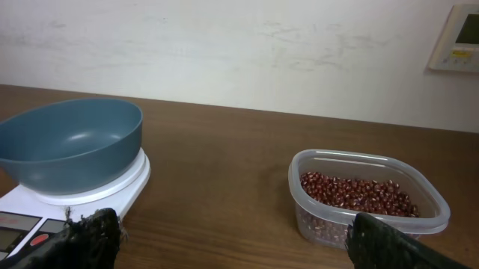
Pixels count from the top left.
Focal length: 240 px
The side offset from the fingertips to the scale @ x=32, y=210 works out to 24 centimeters to the left.
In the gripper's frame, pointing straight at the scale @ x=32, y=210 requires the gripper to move down.
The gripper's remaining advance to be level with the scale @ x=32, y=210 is 14 centimeters.
